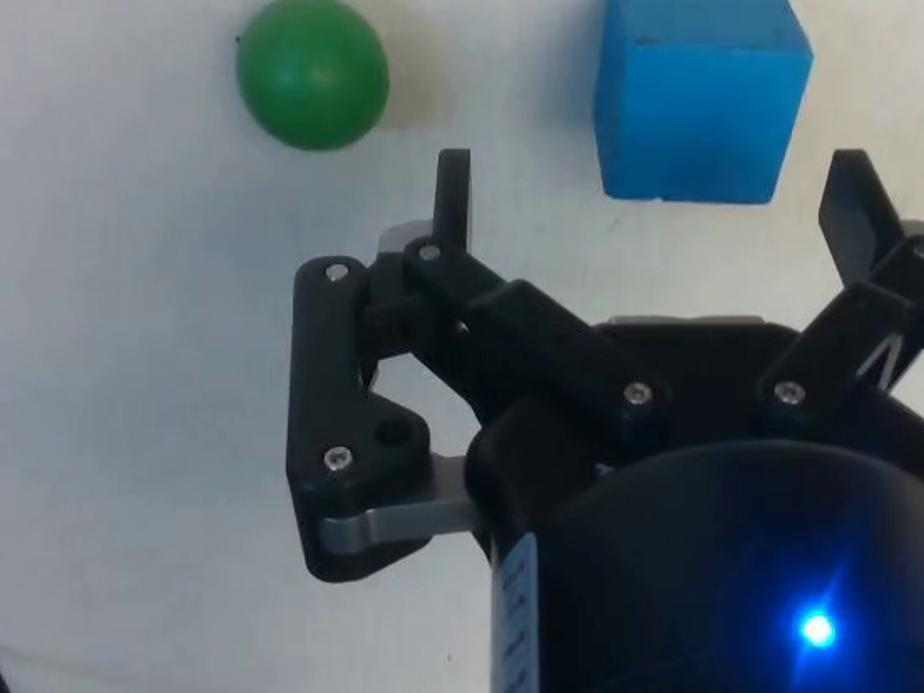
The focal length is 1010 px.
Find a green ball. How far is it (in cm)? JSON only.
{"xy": [310, 71], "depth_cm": 28.0}
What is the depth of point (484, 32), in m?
0.317
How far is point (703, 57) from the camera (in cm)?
26.5
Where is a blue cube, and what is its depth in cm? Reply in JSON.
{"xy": [700, 84], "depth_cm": 27.0}
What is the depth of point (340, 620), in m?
0.514
